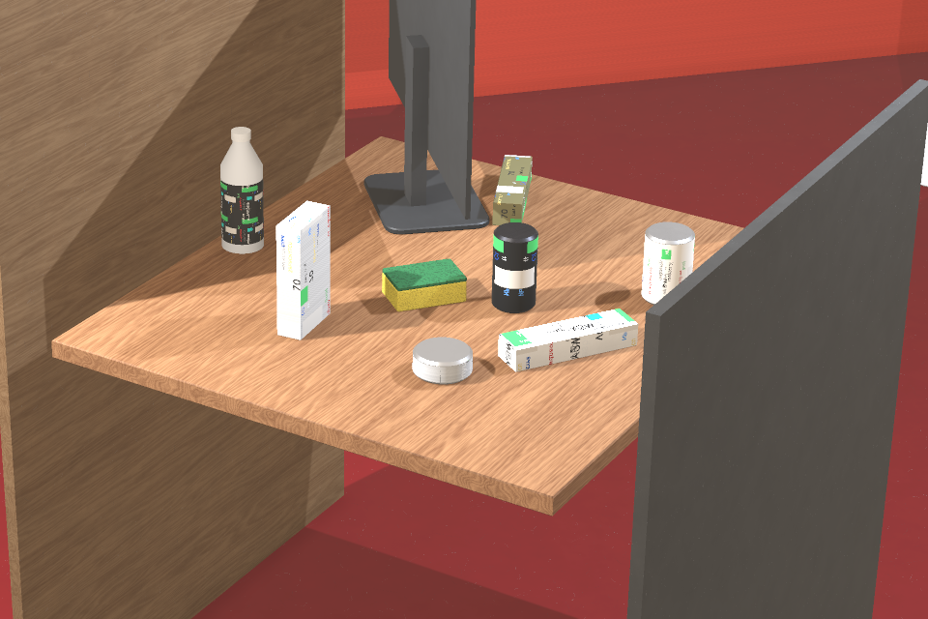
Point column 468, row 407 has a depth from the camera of 356 cm.
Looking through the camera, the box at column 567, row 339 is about 368 cm away.
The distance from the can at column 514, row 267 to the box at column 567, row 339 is 17 cm.
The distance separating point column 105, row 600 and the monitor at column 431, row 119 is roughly 94 cm.
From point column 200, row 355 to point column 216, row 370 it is 5 cm.
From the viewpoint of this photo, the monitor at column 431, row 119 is 405 cm away.
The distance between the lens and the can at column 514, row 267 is 378 cm.
